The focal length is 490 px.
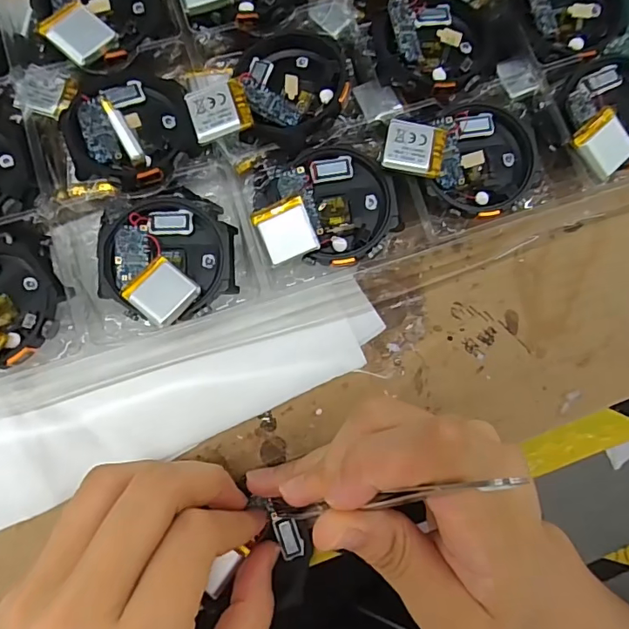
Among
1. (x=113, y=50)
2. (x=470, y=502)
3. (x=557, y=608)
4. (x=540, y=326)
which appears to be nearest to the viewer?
(x=470, y=502)

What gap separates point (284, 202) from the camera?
0.634 ft

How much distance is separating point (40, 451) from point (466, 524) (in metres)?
0.170

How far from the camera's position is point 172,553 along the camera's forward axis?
0.149 metres

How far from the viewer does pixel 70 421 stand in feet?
0.690

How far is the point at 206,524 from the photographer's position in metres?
0.161

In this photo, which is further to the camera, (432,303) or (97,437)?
(432,303)

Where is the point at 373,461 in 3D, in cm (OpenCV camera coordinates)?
(1.6, 4.1, 13.7)

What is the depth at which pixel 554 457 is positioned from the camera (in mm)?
223

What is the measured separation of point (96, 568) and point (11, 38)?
219 millimetres

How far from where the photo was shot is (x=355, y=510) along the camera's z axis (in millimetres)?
149

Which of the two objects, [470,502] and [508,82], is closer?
[470,502]

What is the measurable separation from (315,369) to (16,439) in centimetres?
12.8

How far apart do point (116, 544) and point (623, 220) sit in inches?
10.16

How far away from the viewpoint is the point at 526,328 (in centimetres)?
23.2

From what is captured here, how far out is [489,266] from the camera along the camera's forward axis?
0.238 meters

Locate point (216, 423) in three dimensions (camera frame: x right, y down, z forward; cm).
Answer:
(-4.3, 4.8, 21.6)

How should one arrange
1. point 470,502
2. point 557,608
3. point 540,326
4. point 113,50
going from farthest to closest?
point 540,326, point 113,50, point 557,608, point 470,502

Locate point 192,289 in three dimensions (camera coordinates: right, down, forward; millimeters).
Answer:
(-46, -9, 184)

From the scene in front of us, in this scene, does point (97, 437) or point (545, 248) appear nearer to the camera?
point (97, 437)

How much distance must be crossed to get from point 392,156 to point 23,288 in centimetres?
15.6

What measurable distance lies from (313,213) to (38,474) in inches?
6.14

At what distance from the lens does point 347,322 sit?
0.225 metres
